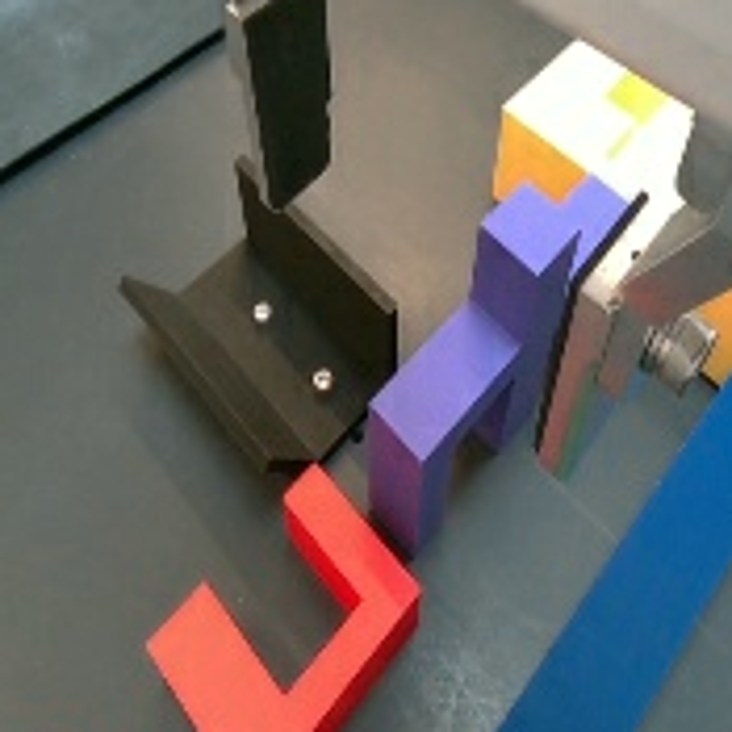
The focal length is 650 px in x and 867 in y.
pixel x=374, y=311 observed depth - 0.323 m
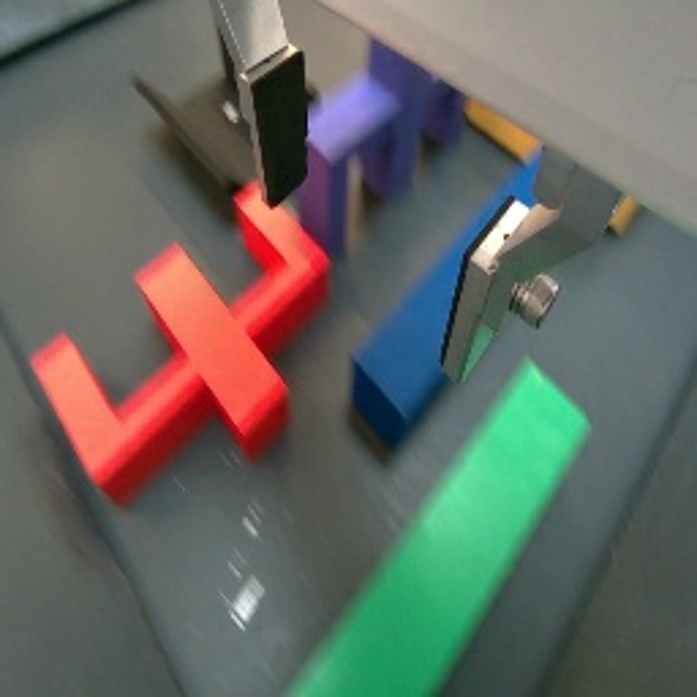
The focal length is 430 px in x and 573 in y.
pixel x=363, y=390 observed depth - 0.235 m
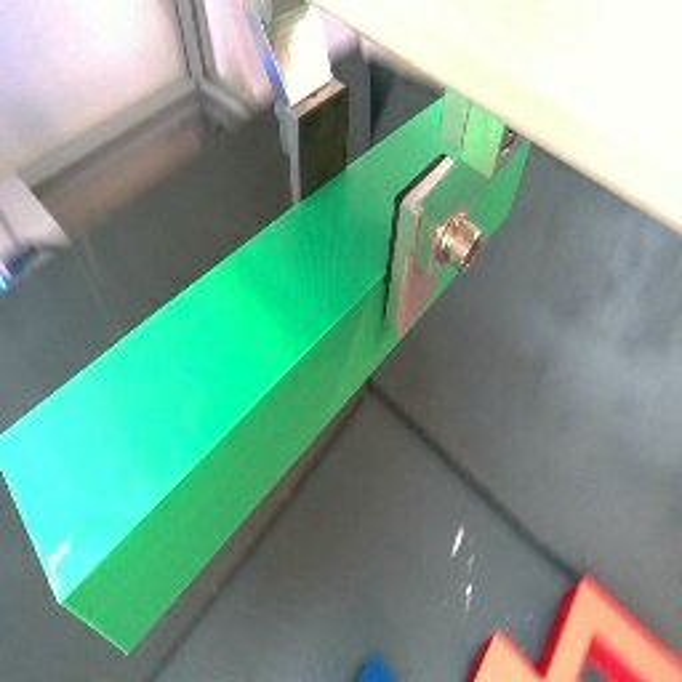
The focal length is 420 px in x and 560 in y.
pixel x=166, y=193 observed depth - 0.286 m
